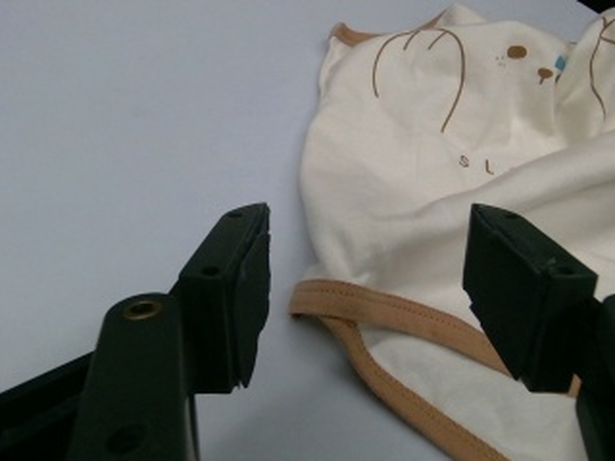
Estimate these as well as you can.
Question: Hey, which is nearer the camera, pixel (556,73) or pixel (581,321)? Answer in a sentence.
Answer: Of pixel (556,73) and pixel (581,321), the lower depth value goes to pixel (581,321).

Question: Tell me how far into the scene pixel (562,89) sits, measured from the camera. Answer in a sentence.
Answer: Pixel (562,89) has a depth from the camera of 230 mm.

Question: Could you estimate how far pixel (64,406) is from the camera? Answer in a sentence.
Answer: The camera's distance to pixel (64,406) comes out to 66 mm.

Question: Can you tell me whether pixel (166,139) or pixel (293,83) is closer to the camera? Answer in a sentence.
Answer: From the camera's viewpoint, the closer of pixel (166,139) and pixel (293,83) is pixel (166,139).

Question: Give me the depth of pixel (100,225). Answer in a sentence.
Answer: From the viewpoint of this photo, pixel (100,225) is 172 mm away.

